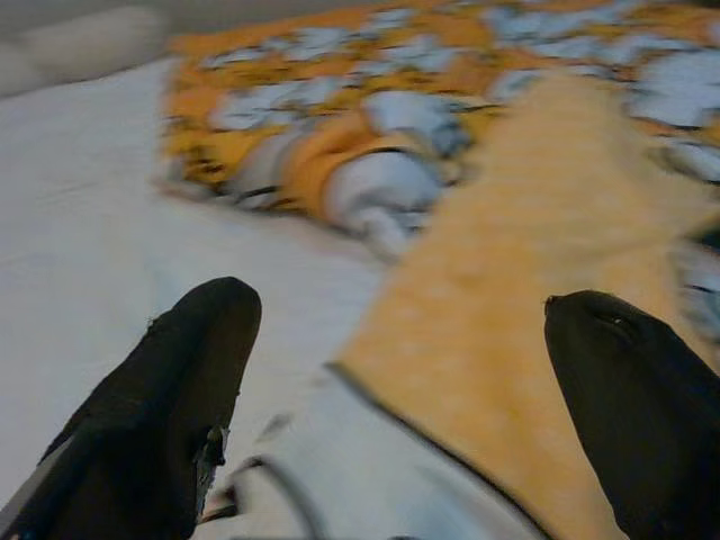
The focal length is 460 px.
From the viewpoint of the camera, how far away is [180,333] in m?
0.074

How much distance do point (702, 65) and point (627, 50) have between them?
0.364ft

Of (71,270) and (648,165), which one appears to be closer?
(648,165)

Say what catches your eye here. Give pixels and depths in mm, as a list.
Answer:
- white sheet (102, 259): 454 mm
- blanket (506, 305): 271 mm

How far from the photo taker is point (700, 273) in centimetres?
28.6

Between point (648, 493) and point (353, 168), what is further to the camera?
point (353, 168)

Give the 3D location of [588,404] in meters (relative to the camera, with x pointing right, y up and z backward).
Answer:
(0.042, -0.024, -0.085)

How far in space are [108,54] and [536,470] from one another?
1106 millimetres

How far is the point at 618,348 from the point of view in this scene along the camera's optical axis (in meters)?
0.077

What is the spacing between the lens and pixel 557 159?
33.4 centimetres

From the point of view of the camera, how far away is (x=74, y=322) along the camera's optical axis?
1.281ft

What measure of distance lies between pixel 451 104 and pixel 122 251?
0.369m

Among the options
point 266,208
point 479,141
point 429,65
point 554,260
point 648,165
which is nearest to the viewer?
point 554,260

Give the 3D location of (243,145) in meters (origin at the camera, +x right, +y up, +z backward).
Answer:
(-0.119, 0.130, -0.462)

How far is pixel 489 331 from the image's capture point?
0.268m

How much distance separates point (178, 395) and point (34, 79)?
45.87 inches

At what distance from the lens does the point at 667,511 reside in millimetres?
65

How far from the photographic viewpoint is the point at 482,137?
40.5 centimetres
